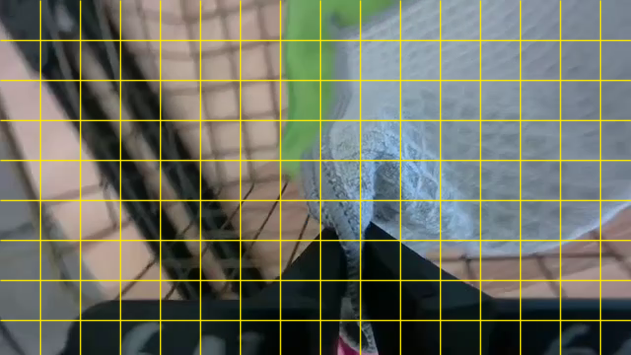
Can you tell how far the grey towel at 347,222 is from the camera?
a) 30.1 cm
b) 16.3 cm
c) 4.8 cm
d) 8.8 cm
d)
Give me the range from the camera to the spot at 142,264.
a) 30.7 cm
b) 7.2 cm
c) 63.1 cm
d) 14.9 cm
a)
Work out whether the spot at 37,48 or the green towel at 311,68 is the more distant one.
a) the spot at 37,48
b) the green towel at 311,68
a)
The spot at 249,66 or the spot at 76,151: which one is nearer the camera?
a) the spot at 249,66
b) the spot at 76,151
a)
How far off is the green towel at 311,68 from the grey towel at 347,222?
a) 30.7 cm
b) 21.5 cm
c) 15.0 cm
c)
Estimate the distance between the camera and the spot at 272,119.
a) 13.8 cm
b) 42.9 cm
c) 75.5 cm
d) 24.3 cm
d)
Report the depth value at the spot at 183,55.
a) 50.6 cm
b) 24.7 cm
b)
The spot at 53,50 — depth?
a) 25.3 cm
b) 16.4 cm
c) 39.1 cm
a)
